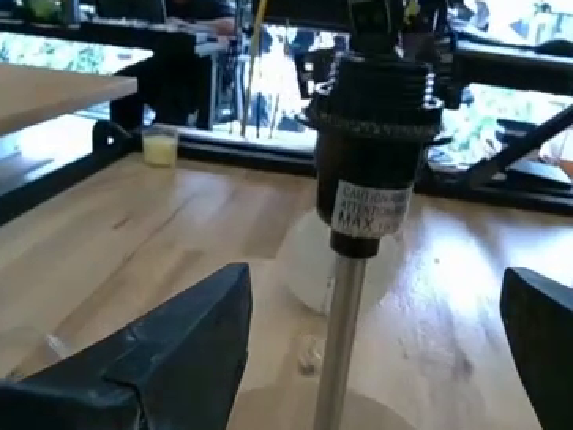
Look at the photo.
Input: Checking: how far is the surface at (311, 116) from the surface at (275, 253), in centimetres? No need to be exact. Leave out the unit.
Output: 37
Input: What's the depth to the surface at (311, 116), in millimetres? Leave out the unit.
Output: 171
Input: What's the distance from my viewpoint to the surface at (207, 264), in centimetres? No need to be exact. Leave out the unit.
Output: 50
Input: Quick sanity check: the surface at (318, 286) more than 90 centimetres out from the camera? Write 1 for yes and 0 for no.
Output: 0
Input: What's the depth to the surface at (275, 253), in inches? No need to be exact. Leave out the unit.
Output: 21
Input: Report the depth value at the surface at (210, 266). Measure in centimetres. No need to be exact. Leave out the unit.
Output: 50
